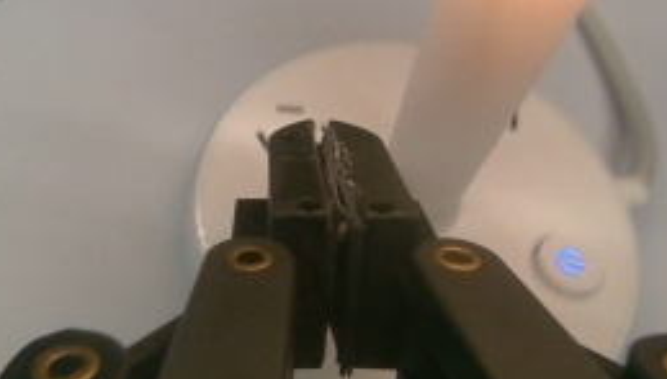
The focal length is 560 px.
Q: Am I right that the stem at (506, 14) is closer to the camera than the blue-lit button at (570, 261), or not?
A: Yes.
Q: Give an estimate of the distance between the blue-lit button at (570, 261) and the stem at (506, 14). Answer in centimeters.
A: 8.0 centimeters.
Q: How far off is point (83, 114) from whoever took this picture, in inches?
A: 7.4 inches.
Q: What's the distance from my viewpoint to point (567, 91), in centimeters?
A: 22.2 centimeters.
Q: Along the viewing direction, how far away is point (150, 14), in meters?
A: 0.215 meters.
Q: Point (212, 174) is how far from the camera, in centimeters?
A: 14.9 centimeters.
